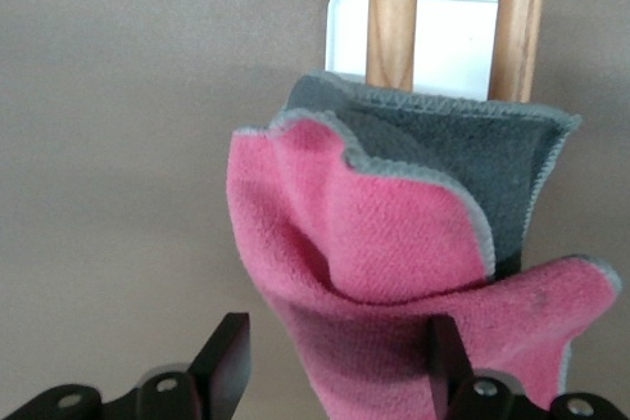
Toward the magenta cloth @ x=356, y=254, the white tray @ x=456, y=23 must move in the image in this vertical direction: down.
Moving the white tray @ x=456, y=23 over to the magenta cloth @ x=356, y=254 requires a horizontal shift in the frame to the left.
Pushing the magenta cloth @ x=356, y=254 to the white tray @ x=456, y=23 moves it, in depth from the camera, farther
